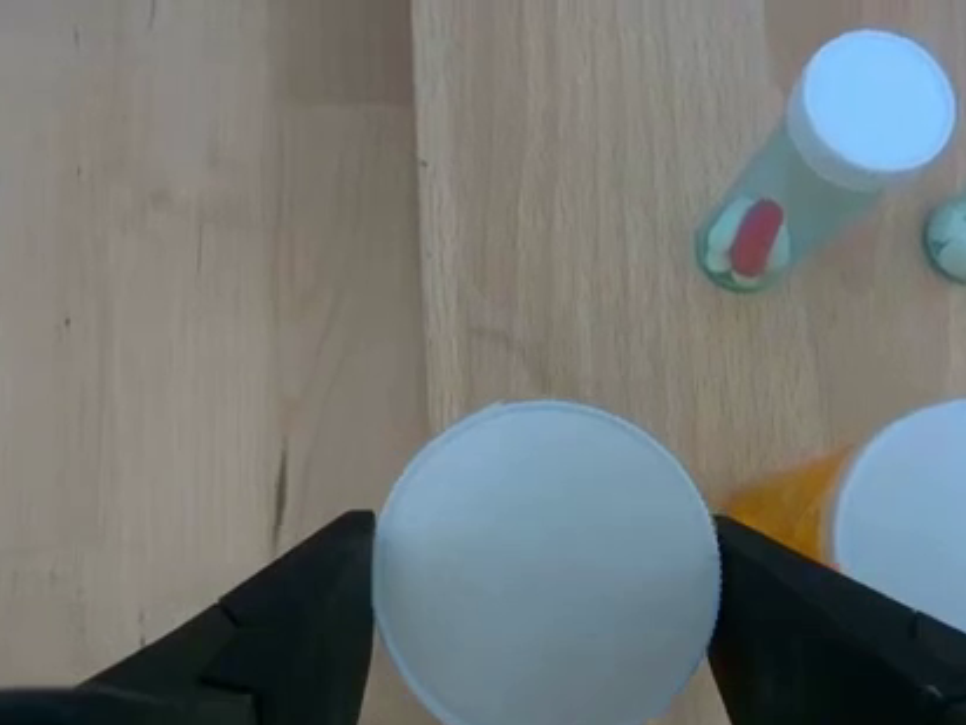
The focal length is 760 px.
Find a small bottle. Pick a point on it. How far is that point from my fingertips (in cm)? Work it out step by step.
Where the fingertips would meet: at (541, 563), depth ~ 11.0 cm
Small bottle: at (864, 132), depth ~ 12.5 cm
Forward = object depth - fingertip depth = 12.5 - 11.0 = 1.5 cm
Right of the fingertips ~ 5.5 cm
Down from the fingertips ~ -6.8 cm
Straight-line distance = sqrt(forward**2 + right**2 + down**2) = sqrt(1.5**2 + 5.5**2 + (-6.8)**2) = 8.9 cm
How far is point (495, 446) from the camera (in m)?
0.102
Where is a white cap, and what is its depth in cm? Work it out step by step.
Pixel: (545, 531)
Opposite edges: (373, 578), (718, 578)
Size in pixels = 718 - 373 = 345 px
Real size ~ 4.4 cm
Depth = focal length * real size / size in pixels = 760 * 4.4 / 345 = 9.7 cm
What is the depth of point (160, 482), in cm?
21.5
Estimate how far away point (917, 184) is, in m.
0.193
